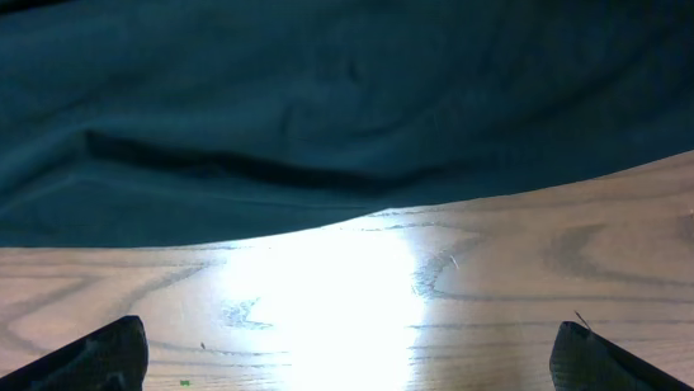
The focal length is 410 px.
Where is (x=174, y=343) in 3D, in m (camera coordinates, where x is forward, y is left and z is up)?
(0.316, 0.133, -0.114)

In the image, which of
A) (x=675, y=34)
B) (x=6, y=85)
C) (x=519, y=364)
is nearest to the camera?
(x=675, y=34)

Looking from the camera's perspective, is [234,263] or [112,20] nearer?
[112,20]

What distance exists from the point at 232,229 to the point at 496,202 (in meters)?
0.176

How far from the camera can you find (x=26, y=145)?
261 millimetres

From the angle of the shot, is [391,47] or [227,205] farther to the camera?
[227,205]

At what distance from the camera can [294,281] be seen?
0.294 metres

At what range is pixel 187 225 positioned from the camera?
0.278 meters

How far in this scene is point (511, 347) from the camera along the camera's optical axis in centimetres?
30.1

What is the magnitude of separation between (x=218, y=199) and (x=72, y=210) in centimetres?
10.2

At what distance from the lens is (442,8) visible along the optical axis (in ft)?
0.765

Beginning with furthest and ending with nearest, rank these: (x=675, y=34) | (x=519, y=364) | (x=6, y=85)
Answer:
1. (x=519, y=364)
2. (x=6, y=85)
3. (x=675, y=34)

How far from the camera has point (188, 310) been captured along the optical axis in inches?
12.05

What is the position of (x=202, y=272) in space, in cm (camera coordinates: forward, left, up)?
(29.5, 10.4, -5.5)

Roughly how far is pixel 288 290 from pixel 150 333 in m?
0.117

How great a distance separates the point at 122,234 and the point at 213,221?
0.220 ft

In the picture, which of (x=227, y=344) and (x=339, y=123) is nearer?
(x=339, y=123)

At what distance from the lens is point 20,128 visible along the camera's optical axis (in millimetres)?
258

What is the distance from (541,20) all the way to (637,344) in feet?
0.785

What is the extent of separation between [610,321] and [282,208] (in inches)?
9.68

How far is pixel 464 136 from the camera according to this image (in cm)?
25.5

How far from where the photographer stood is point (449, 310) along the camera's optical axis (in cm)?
29.4

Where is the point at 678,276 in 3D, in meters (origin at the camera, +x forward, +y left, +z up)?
(0.276, -0.226, -0.055)
